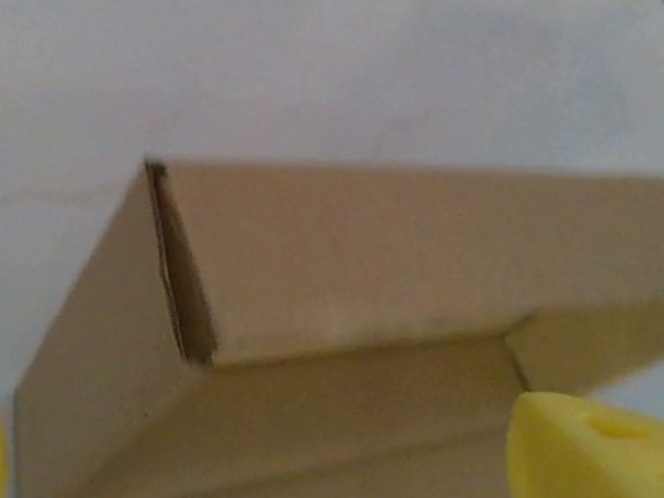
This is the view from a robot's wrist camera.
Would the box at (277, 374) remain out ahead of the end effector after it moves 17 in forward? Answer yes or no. No
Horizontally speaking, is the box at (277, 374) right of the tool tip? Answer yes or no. Yes
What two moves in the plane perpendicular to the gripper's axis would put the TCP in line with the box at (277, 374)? 0.5 in right / 6.3 in down
